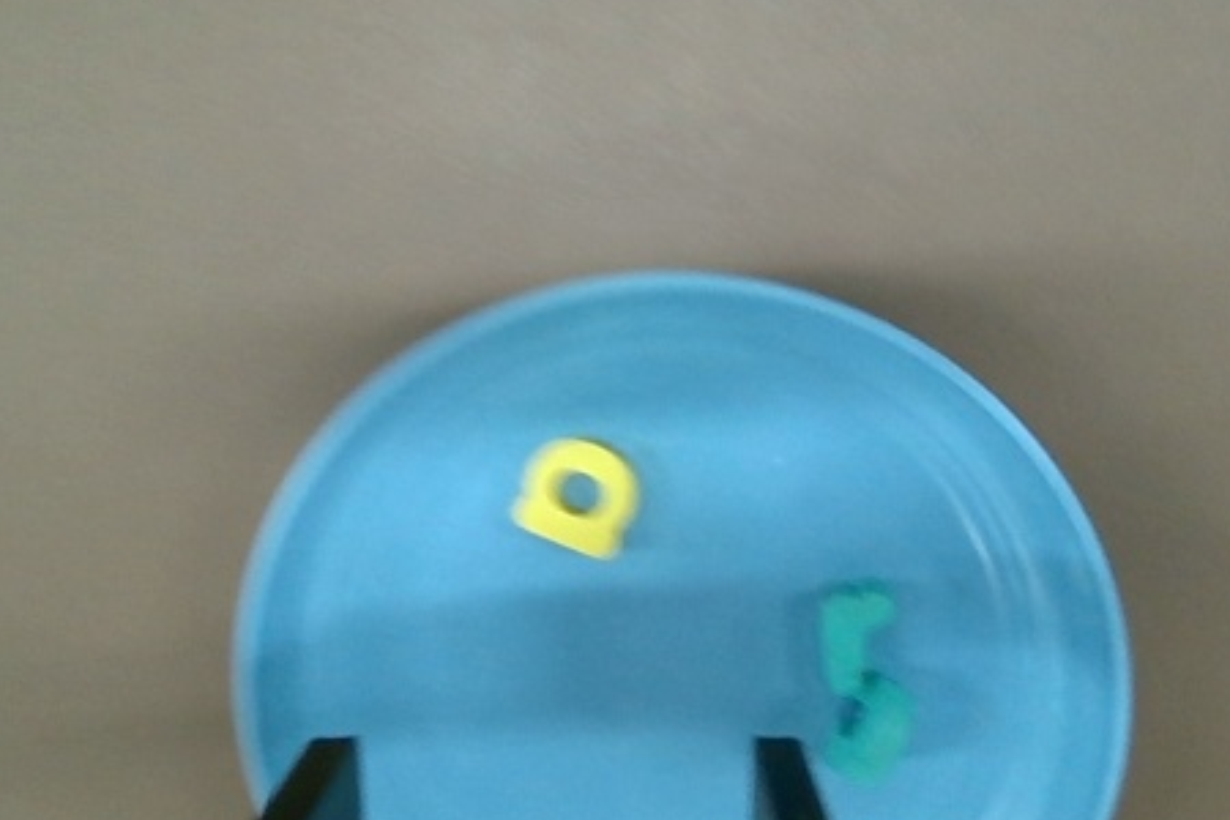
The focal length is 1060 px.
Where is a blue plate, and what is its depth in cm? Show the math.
Location: (553, 709)
Edge pixels: (255, 788), (1076, 502)
Apparent size = sqrt((1076 - 255)**2 + (788 - 502)**2) = 869 px
Real size ~ 19.1 cm
Distance = focal length * real size / apparent size = 1060 * 19.1 / 869 = 23.3 cm
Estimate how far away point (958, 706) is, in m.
0.246
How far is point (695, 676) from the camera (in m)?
0.251
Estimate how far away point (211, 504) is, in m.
0.256
